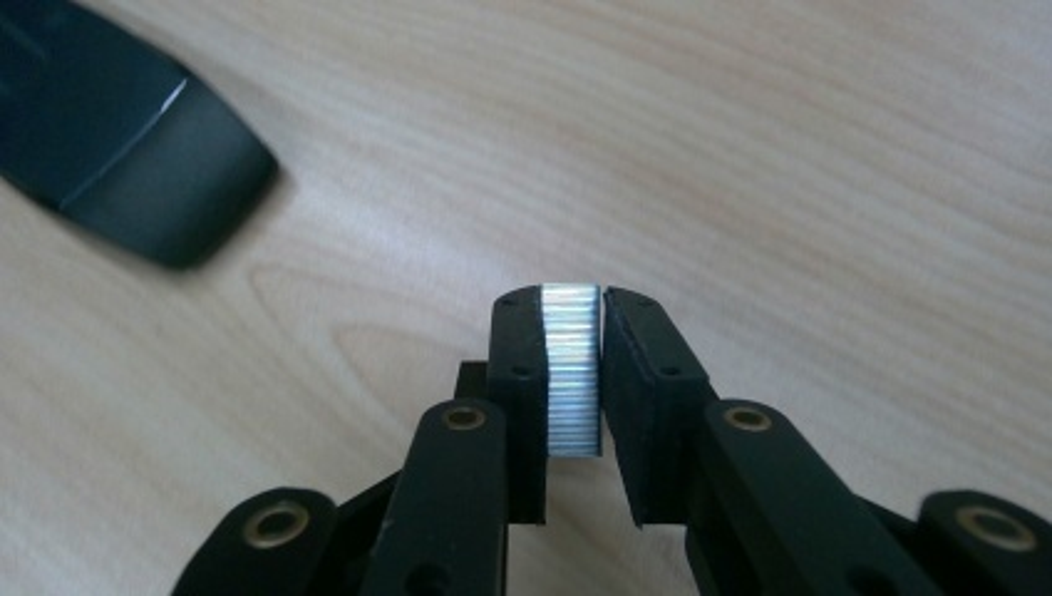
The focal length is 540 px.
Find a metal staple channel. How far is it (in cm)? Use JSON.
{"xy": [566, 299], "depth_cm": 10.6}
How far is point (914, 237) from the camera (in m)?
0.14
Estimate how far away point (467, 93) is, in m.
0.15
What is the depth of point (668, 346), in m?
0.08
